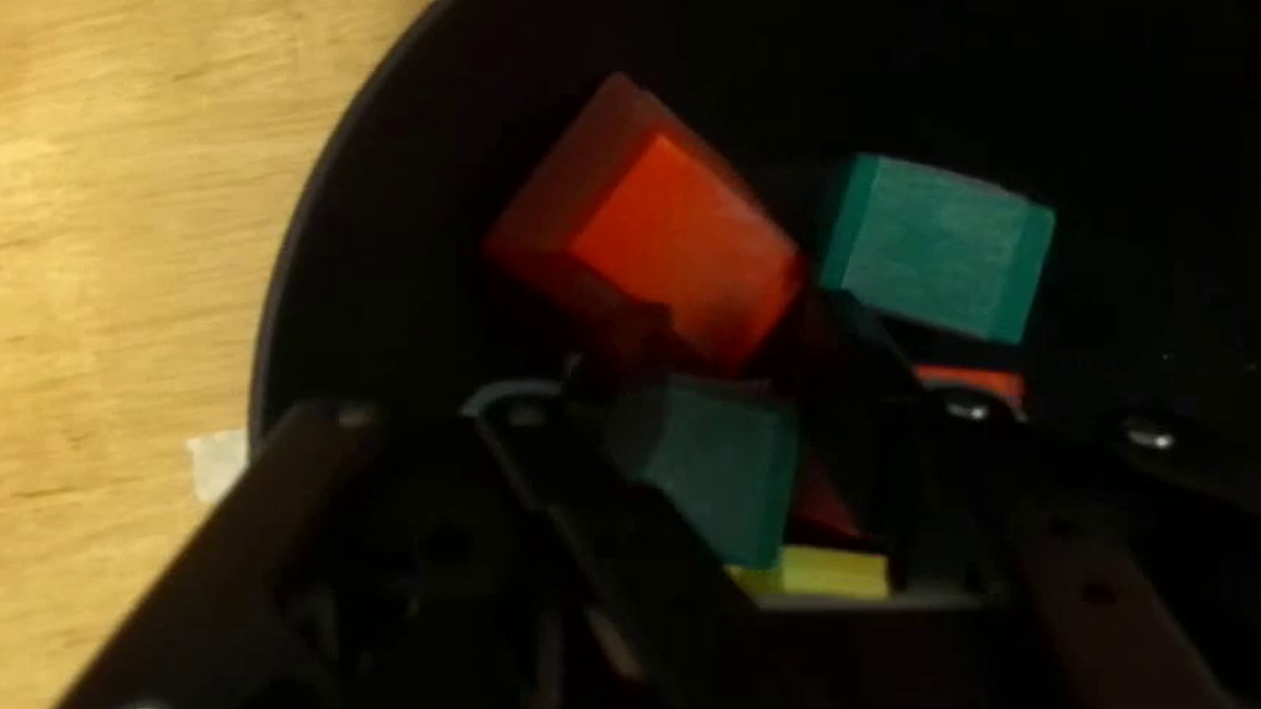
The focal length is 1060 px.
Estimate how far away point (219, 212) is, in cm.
21.4
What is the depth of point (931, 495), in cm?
11.5
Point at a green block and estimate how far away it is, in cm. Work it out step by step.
Position in the image: (937, 248)
Opposite edges: (836, 216), (1038, 279)
Apparent size = √((1038 − 836)² + (279 − 216)²) = 212 px
Actual size ≈ 3.5 cm
Depth = focal length × actual size / apparent size = 1060 × 3.5 / 212 = 17.5 cm
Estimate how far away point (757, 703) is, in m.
0.073
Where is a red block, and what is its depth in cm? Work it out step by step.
Position in the image: (635, 226)
Opposite edges: (546, 158), (770, 329)
Apparent size = √((770 − 546)² + (329 − 158)²) = 282 px
Actual size ≈ 4.6 cm
Depth = focal length × actual size / apparent size = 1060 × 4.6 / 282 = 17.3 cm
